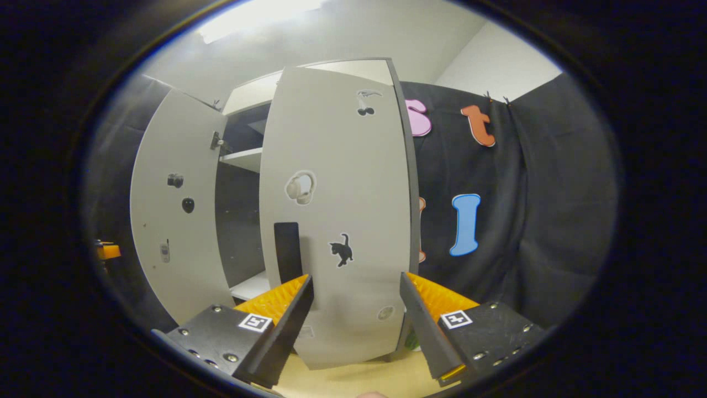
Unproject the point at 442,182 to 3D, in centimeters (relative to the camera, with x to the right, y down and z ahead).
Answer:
(37.5, -9.9, 68.5)

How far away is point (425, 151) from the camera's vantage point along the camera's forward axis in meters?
0.690

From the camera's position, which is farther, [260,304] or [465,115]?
[465,115]

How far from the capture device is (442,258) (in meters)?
0.695

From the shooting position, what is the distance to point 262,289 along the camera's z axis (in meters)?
0.453

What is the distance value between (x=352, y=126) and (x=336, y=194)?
0.473ft

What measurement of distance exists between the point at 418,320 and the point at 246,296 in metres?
0.510

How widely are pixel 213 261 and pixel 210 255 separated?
0.075ft

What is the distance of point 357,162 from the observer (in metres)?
0.297

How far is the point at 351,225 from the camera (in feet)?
0.962

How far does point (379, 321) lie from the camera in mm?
302

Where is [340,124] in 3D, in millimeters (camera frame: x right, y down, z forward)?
(-24, -158, 283)

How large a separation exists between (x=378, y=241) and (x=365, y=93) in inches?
13.27

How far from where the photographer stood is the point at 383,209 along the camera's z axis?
31.1cm

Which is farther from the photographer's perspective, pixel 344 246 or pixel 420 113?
pixel 420 113

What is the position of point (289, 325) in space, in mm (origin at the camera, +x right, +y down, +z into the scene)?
(-39, 82, 76)

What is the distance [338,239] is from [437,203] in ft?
1.827

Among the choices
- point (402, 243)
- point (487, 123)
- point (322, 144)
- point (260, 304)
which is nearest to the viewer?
point (260, 304)

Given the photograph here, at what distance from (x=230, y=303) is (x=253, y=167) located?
51.1 centimetres

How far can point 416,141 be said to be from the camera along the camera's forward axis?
692 mm

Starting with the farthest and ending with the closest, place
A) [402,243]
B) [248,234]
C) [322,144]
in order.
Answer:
[248,234], [402,243], [322,144]

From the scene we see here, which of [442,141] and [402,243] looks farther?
[442,141]

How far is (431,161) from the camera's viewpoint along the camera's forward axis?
2.257ft
